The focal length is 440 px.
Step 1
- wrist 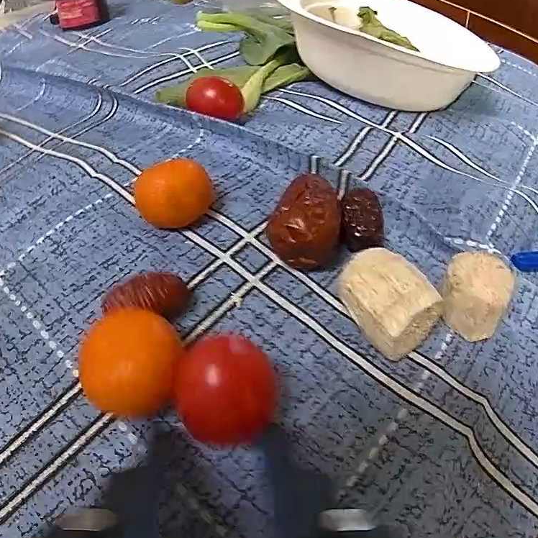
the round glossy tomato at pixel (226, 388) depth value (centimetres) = 11
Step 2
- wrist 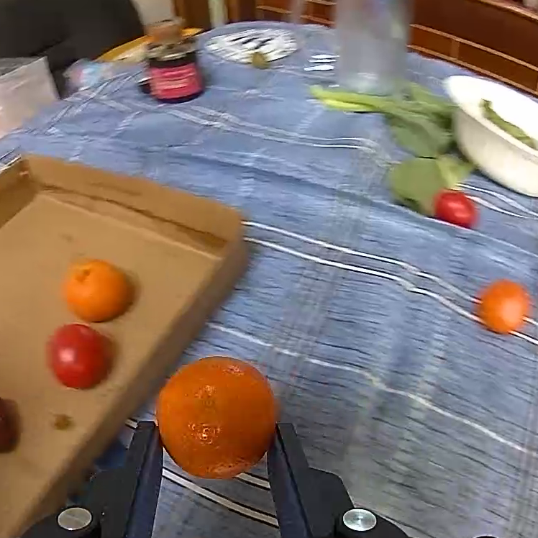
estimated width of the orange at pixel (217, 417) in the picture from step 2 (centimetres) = 3
